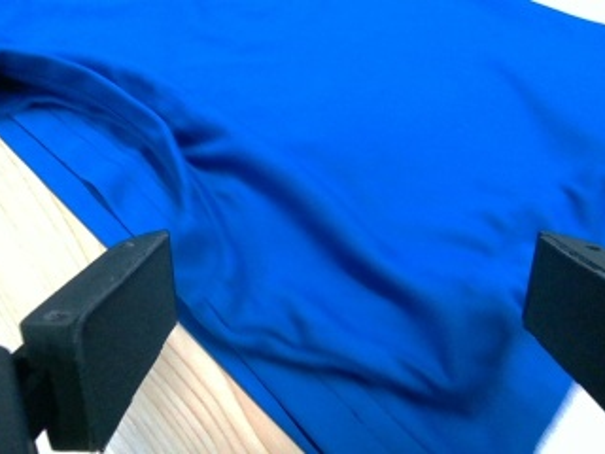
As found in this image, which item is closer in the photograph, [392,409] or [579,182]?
[392,409]

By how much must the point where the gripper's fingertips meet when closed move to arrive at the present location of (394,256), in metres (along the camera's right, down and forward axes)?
(0.018, 0.003, 0.022)

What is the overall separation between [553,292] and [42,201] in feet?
0.545

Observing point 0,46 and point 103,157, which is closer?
point 103,157

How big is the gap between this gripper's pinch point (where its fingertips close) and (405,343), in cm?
3.4

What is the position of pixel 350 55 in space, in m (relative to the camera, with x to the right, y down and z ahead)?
(0.022, -0.079, 0.189)

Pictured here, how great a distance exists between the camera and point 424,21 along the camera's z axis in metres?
0.199

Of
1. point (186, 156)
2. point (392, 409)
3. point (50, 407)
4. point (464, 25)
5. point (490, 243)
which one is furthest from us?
point (464, 25)

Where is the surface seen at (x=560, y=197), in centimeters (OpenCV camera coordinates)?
(9.1, -1.0, 14.2)

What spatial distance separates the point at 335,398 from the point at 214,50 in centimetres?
16.3

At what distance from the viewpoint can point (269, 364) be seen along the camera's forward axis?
0.119 m

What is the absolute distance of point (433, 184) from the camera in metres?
0.147

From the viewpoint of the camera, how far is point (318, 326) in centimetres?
12.4

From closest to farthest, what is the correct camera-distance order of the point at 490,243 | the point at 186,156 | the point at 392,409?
the point at 392,409, the point at 490,243, the point at 186,156

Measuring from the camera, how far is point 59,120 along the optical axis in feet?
0.568

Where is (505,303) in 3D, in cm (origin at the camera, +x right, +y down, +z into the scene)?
(5.7, 2.1, 11.2)

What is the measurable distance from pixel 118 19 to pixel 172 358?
0.584 feet

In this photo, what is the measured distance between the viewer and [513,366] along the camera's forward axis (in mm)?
114

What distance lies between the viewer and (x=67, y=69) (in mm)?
174

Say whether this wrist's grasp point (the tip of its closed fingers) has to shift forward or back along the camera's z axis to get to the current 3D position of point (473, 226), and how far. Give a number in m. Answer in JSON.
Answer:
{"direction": "forward", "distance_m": 0.025}

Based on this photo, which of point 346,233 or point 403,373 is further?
point 346,233

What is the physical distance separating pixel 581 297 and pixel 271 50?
167 mm

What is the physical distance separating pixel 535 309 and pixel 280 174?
0.298 ft

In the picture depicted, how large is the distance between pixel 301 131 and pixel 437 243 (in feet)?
0.227

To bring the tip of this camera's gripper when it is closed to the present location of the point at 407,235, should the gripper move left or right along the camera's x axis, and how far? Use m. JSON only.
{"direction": "right", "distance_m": 0.024}

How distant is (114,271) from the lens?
0.246 ft

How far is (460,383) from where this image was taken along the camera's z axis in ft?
0.364
